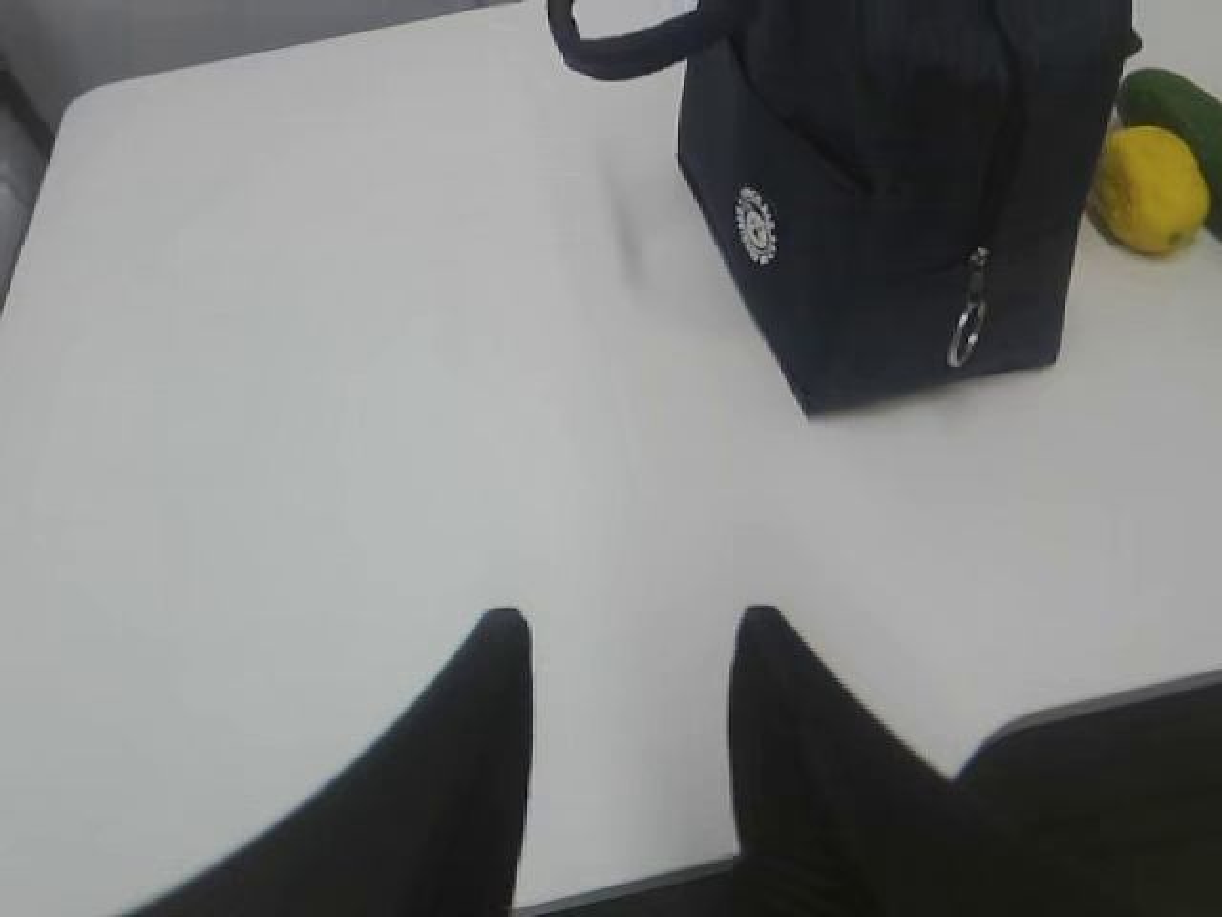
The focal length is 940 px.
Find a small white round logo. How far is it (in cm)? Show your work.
Pixel: (757, 228)
Edges: (744, 187), (769, 262)
Apparent size = sqrt((769 - 744)^2 + (262 - 187)^2) = 79 px
True size ≈ 3.4 cm
Distance from the camera = focal length * true size / apparent size = 940 * 3.4 / 79 = 40.5 cm
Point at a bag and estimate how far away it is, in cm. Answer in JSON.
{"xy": [888, 157], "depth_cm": 32.3}
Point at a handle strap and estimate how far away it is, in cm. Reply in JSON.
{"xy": [642, 52], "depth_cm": 35.0}
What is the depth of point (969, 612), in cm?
36.7
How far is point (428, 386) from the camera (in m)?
0.47
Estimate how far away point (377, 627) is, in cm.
39.5
